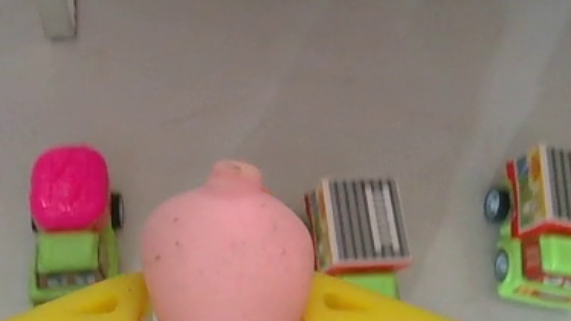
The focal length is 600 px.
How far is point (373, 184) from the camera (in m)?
0.197
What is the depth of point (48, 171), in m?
0.196
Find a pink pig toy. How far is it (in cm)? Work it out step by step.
Location: (226, 249)
Opposite edges: (152, 302), (305, 309)
Size in the image = sqrt((305 - 152)**2 + (309 - 302)**2) = 153 px
Physical size ~ 2.0 cm
Depth = focal length * physical size / size in the image = 600 * 2.0 / 153 = 7.8 cm
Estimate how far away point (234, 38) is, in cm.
26.4
